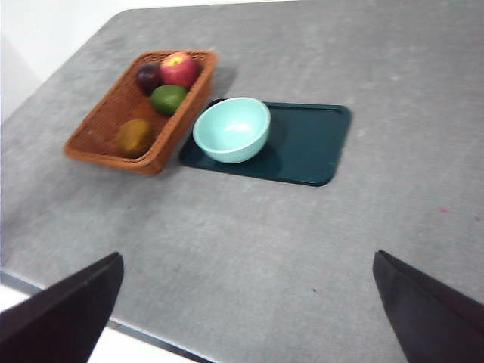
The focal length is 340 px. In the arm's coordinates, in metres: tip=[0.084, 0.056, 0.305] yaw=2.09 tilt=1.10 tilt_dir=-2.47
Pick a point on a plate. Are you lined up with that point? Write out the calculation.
Plate: pixel (311, 144)
Going straight down, the gripper lands: below the picture
Error right in the picture ≈ 0.020 m
Error up in the picture ≈ 0.337 m
Picture right, in the arm's axes = (cos(yaw), sin(yaw)) = (cos(2.09), sin(2.09)) = (-0.496, 0.868)
Picture up, in the arm's axes = (-sin(yaw), cos(yaw)) = (-0.868, -0.496)
Move = error right × picture right + error up × picture up = 0.020 × (-0.496, 0.868) + 0.337 × (-0.868, -0.496) = (-0.302, -0.150) m
Goal = tip + move = (0.084, 0.056) + (-0.302, -0.150) = (-0.218, -0.094) m
Length of the move = √((-0.302)² + (-0.150)²) = 0.337 m
Lined up (within 0.02 m)? 0.337 ≥ 0.02, so no
